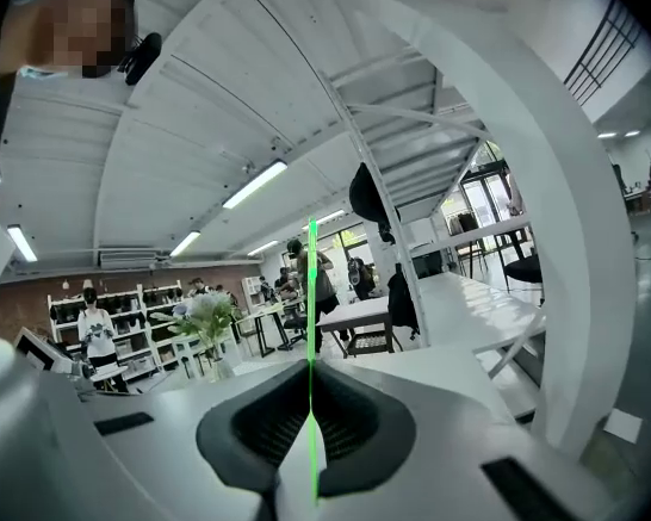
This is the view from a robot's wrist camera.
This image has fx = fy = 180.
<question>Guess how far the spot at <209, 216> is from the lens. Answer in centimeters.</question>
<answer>332.8</answer>
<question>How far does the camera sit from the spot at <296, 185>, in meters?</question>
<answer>3.687</answer>
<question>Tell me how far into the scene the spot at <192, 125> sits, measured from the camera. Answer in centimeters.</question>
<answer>147.2</answer>
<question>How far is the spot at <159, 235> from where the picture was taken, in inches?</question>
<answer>128.3</answer>
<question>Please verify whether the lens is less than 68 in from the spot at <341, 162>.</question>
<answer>No.</answer>
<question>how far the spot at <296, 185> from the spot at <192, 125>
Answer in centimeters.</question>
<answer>237.8</answer>
